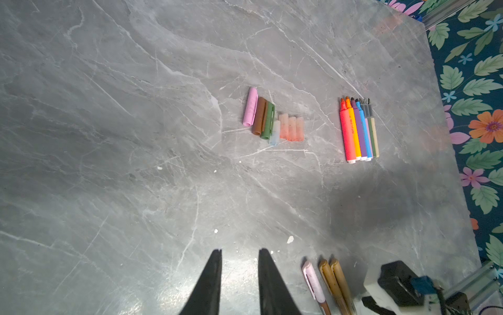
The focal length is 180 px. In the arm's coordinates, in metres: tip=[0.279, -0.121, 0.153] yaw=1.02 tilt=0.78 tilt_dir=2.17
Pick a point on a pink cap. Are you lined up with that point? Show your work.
Pink cap: pixel (249, 119)
Where the gripper would land if it went straight down: (197, 228)
Error right in the image: about 0.066 m
Error up in the image: about 0.141 m
Image right, in the arm's axes = (cos(yaw), sin(yaw)) = (cos(1.02), sin(1.02)) = (0.523, 0.852)
Image up, in the arm's axes = (-sin(yaw), cos(yaw)) = (-0.852, 0.523)
Move = error right * image right + error up * image up = 0.066 * (0.523, 0.852) + 0.141 * (-0.852, 0.523) = (-0.086, 0.130) m
Target = tip + move = (0.279, -0.121) + (-0.086, 0.130) = (0.193, 0.009) m
Length of the move = sqrt((-0.086)^2 + 0.130^2) = 0.156 m
Lined up (within 0.02 m)? 0.156 >= 0.02, so no
